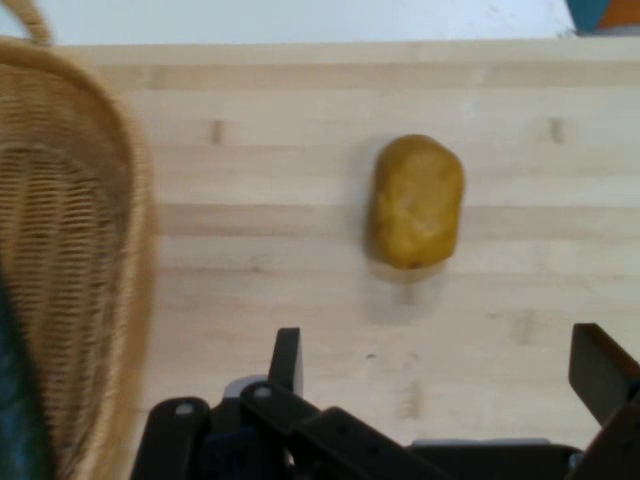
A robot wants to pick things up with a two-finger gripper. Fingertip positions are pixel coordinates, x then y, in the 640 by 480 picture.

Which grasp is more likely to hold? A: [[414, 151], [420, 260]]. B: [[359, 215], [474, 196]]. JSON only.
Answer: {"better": "B", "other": "too_narrow"}

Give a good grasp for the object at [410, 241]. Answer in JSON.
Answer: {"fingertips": [[357, 202], [478, 206]]}

